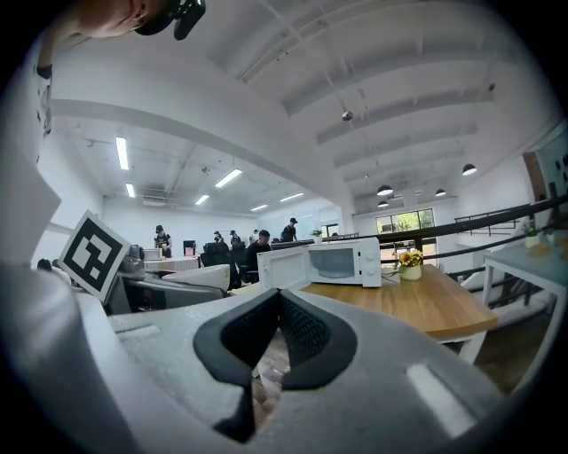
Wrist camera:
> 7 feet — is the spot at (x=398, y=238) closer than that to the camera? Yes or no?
yes
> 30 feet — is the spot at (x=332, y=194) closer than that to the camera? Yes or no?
yes
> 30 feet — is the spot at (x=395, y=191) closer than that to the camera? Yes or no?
yes
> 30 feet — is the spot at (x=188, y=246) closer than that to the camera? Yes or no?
yes
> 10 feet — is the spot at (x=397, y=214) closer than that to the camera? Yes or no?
no
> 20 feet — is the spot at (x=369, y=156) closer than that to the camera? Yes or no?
yes
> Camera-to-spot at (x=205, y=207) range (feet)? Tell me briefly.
18.0 feet, roughly.
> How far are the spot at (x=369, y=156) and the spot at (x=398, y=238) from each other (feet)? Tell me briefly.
Somewhere around 13.6 feet.
